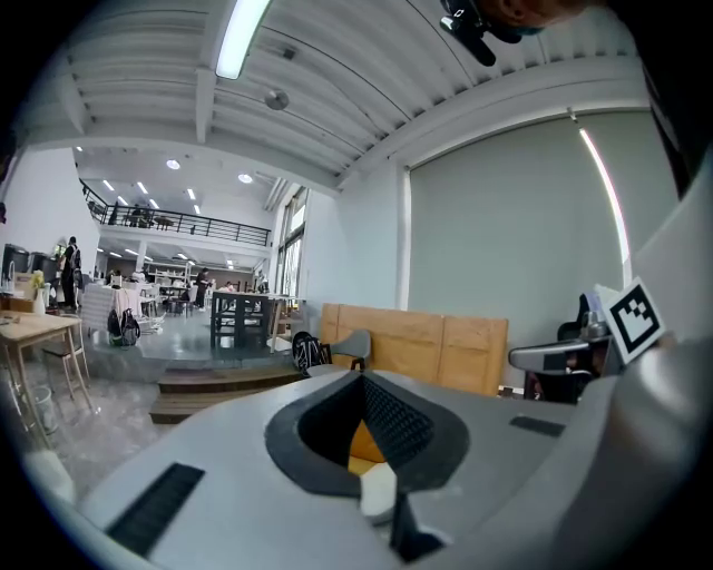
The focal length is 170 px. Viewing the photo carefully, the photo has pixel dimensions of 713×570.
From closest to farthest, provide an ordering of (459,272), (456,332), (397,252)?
(456,332) → (459,272) → (397,252)

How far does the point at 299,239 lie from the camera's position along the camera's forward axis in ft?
14.546

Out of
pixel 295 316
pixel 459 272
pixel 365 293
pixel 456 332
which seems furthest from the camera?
pixel 295 316

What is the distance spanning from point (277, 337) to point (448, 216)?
306.6 cm

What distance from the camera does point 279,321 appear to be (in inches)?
80.95

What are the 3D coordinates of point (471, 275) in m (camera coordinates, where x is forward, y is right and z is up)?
(1.111, 0.839, 0.074)

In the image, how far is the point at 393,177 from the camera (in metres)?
1.558

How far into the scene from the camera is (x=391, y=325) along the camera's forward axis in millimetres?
1387

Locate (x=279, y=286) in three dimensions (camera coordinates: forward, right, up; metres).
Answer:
(5.372, -2.699, -0.044)

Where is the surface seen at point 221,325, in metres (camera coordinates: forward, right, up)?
(2.170, -2.162, -0.634)

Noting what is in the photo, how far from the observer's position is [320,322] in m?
2.244

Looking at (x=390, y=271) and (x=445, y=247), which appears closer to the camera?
(x=445, y=247)

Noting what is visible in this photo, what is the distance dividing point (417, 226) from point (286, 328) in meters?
3.169

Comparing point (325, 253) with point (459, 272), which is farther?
point (325, 253)

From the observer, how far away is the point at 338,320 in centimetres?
196.0

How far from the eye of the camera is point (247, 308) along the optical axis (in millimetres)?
2178

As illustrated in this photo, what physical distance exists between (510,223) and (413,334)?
3.572ft

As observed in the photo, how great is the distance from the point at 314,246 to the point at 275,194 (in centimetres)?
407.7

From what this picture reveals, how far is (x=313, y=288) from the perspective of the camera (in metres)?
2.694

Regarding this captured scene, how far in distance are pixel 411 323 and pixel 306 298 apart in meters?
2.081

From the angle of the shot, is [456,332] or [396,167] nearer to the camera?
[456,332]

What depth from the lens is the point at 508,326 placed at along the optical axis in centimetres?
87.6

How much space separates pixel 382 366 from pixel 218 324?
254.1 cm
